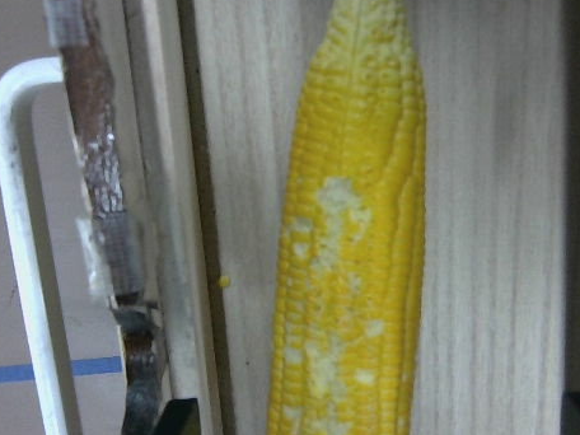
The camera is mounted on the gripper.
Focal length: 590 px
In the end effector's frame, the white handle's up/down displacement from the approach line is 0.090 m up.
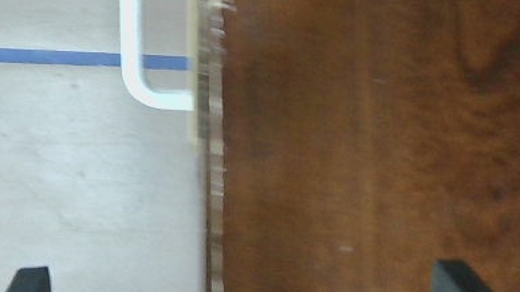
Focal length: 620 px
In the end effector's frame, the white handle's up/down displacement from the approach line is 0.036 m up.
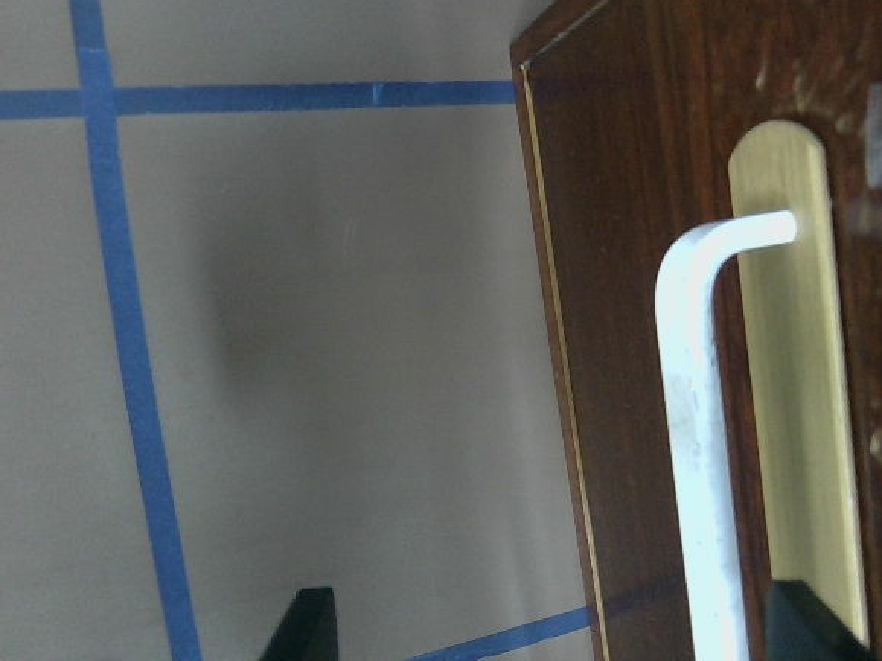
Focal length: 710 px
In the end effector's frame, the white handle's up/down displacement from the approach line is 0.076 m up.
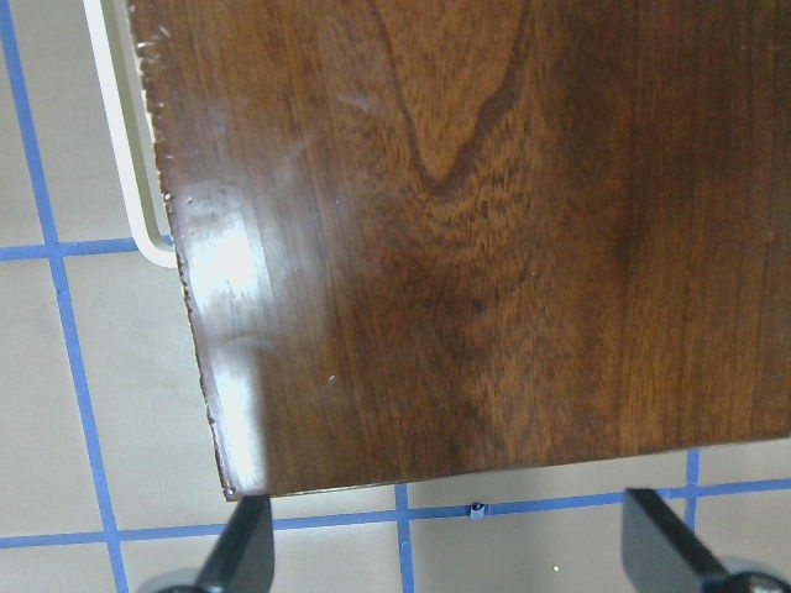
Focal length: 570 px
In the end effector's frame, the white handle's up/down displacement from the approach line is 0.165 m up.
